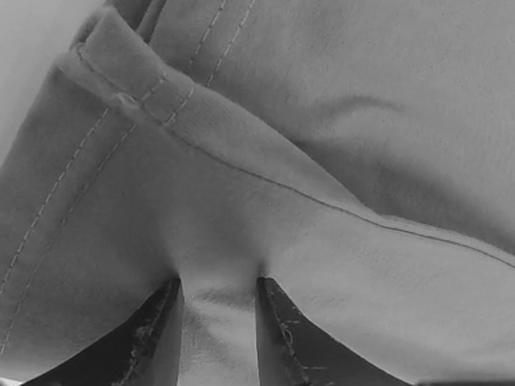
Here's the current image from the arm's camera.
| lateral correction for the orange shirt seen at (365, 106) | right |
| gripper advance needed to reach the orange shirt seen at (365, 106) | 2.6 cm |
